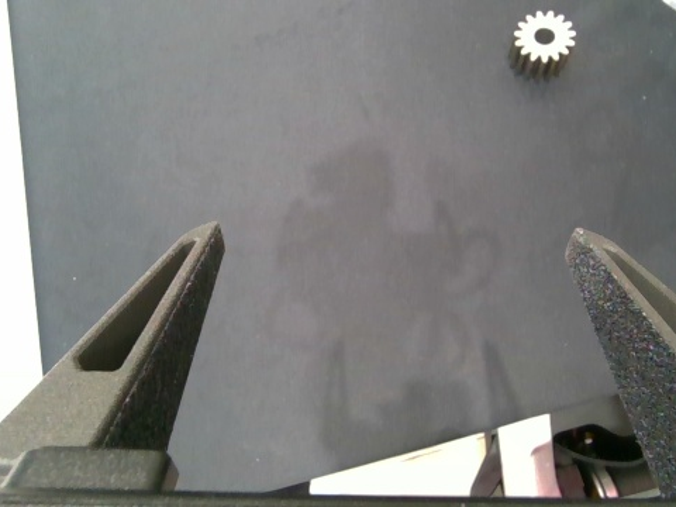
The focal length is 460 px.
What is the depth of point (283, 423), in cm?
31.6
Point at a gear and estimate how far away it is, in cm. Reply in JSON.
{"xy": [544, 35], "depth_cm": 33.5}
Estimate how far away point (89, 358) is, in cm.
7.9
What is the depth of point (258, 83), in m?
0.377
